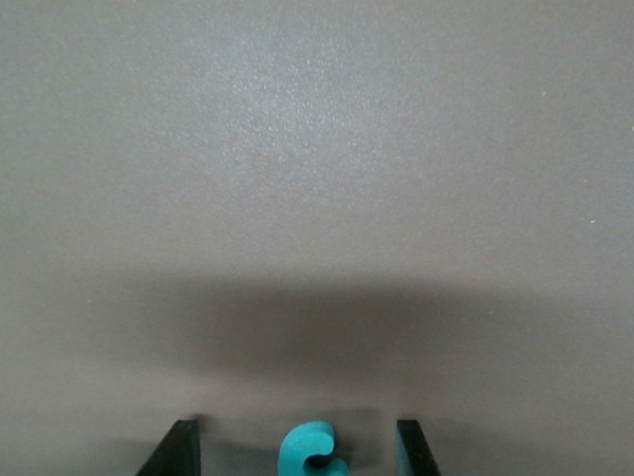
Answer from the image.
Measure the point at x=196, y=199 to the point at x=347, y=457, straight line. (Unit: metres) It comes to 0.102m.
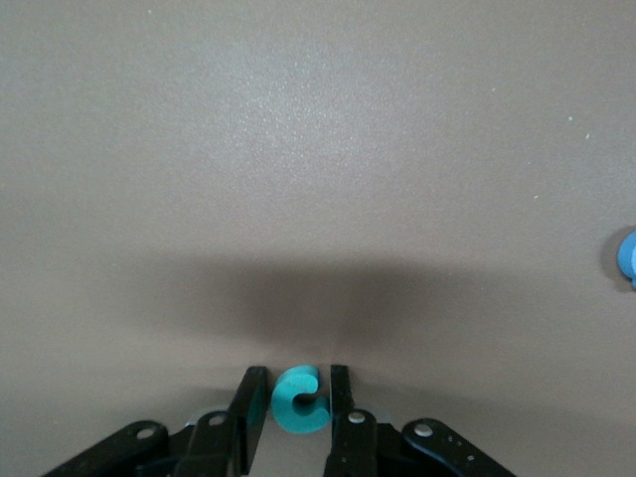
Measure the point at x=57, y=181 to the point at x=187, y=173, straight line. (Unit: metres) It comes to 0.051m.
